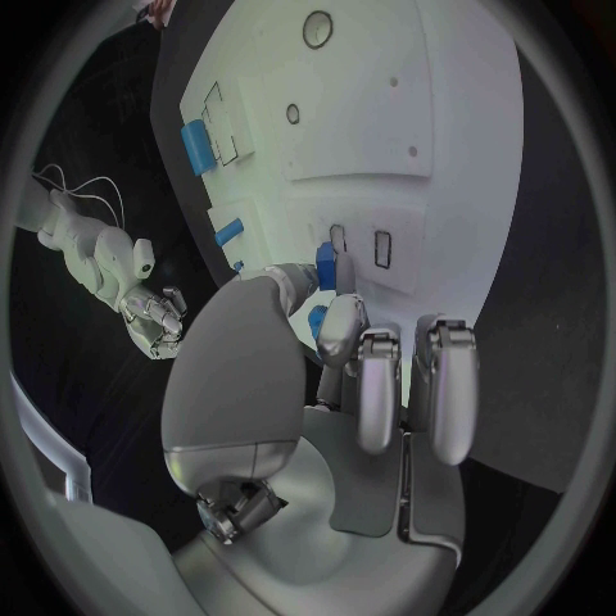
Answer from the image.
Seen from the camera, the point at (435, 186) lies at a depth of 2.9 in.
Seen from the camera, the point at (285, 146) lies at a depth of 4.5 in.
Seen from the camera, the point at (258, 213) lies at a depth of 7.5 in.
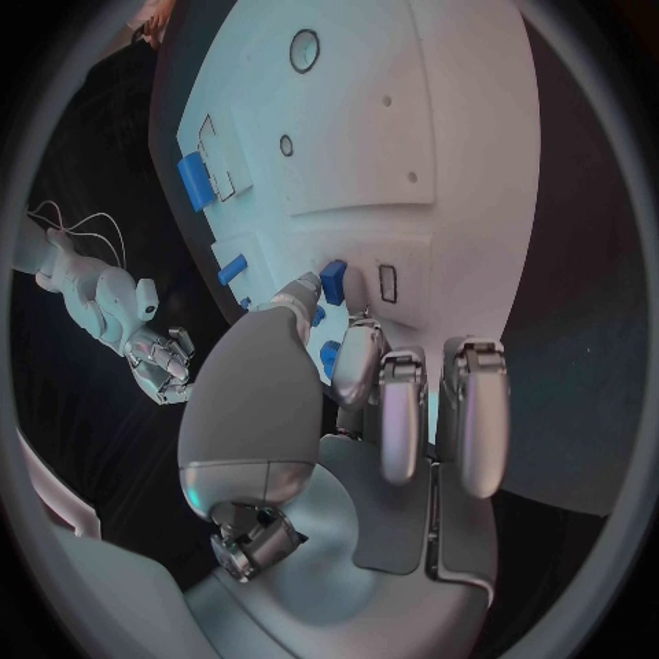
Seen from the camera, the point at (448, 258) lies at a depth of 3.5 in.
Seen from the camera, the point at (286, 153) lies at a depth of 4.0 in.
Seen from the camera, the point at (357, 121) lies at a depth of 2.8 in.
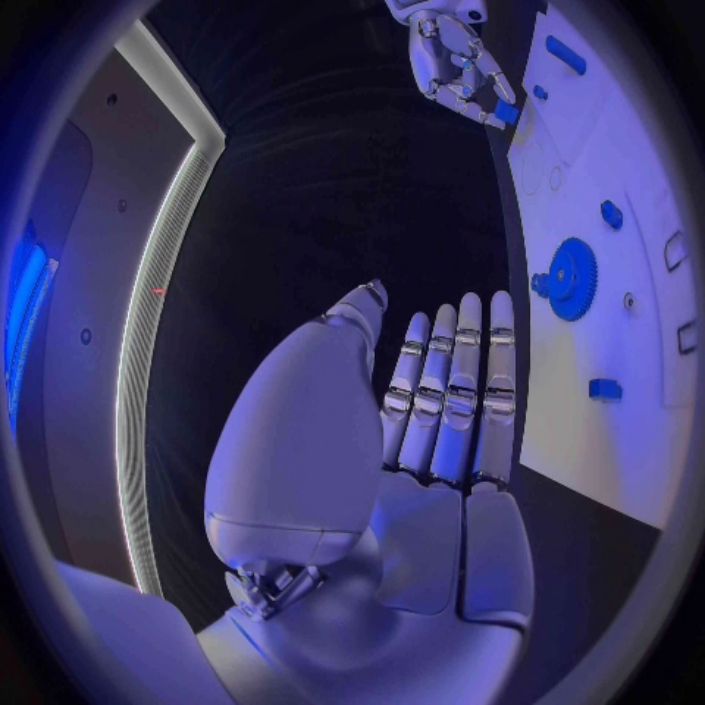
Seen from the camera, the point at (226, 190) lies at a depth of 32.1 in.
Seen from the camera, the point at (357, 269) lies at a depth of 23.7 in.
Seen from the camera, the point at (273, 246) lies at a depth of 26.8 in.
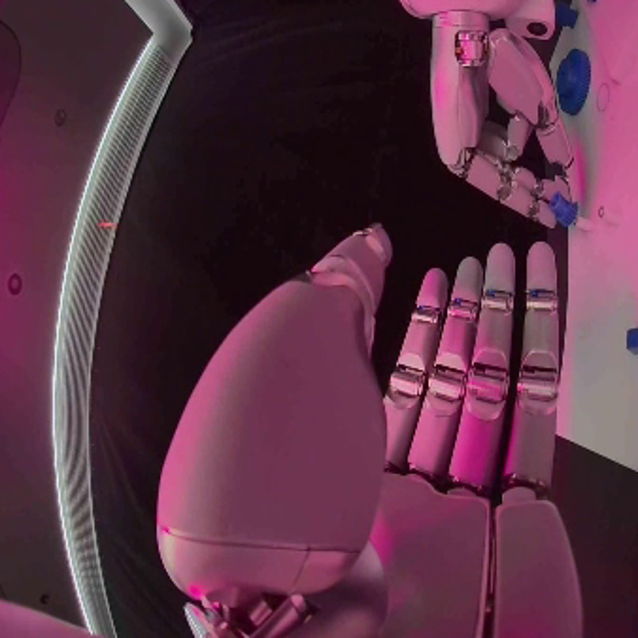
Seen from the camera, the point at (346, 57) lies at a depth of 26.5 in.
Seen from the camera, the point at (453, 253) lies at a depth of 20.9 in.
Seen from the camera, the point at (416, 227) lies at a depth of 22.1 in.
